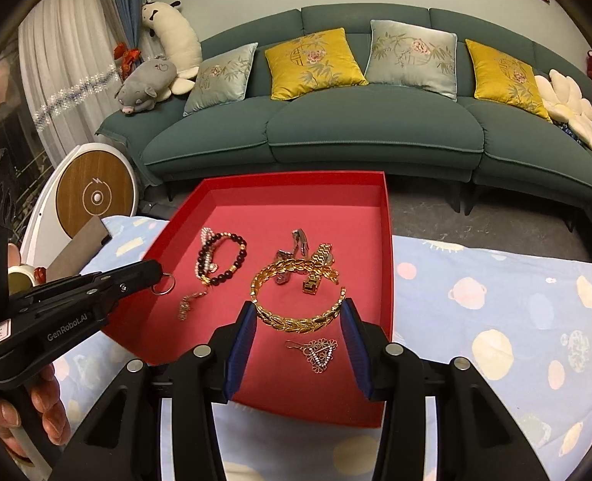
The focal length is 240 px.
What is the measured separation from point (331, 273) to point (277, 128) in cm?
67.7

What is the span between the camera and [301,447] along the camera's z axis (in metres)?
0.117

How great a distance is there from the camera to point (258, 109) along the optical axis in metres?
0.809

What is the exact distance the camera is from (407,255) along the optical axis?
0.217 metres

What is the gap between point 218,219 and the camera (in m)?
0.316

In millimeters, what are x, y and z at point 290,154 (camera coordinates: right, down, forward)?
(-17, -281, 742)

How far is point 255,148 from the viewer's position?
75.9cm

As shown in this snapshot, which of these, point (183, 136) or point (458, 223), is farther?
point (183, 136)

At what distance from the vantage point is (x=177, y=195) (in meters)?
1.257

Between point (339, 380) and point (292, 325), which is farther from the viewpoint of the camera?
point (339, 380)

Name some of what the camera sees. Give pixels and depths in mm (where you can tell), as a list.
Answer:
- blue spotted cloth (507, 321)
- dark bead bracelet (223, 263)
- gold leaf bangle (296, 297)
- small silver hoop ring (163, 284)
- filigree earring (319, 351): 167 mm
- red tray (386, 263)

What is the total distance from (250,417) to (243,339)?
0.102 m

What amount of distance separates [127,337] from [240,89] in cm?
113.4

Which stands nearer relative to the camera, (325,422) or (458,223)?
(325,422)

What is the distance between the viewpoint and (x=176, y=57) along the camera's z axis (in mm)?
1085

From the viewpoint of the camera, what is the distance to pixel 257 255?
25.7 cm

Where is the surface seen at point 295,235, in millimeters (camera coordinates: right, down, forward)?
(-1, -6, 255)

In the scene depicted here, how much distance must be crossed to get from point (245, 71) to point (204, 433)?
4.233 ft
